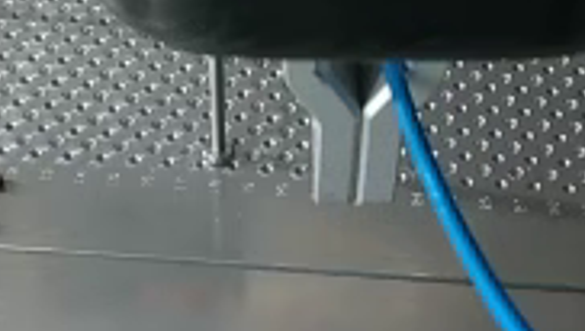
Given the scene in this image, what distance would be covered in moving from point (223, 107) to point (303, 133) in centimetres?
6.8

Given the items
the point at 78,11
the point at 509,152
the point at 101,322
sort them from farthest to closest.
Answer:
the point at 78,11 > the point at 509,152 > the point at 101,322

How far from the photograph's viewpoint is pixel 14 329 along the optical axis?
51.4 cm

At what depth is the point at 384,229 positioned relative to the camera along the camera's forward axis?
1.852 ft

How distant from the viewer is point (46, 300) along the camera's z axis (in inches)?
20.70

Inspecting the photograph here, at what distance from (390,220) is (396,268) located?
0.109ft

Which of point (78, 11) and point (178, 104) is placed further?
point (78, 11)

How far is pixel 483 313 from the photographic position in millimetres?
533

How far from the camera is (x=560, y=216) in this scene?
57.5cm

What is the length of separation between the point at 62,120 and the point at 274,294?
0.592ft

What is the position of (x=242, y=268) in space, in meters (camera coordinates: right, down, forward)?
(-0.028, 0.057, 0.545)

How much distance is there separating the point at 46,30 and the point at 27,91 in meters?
0.056

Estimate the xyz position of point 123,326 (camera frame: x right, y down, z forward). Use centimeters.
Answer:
(-8.9, 8.4, 51.8)

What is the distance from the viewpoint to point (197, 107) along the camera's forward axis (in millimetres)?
617

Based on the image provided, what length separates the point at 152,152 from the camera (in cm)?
59.3

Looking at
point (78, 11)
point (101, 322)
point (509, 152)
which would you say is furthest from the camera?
point (78, 11)

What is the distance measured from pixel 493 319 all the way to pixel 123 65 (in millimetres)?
284

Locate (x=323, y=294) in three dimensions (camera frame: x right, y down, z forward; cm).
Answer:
(1.7, 7.0, 53.5)

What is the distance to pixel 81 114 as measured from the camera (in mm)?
609

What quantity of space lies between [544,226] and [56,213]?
0.924 feet

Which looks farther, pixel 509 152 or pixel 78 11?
pixel 78 11

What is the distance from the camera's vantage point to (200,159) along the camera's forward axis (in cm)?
59.1
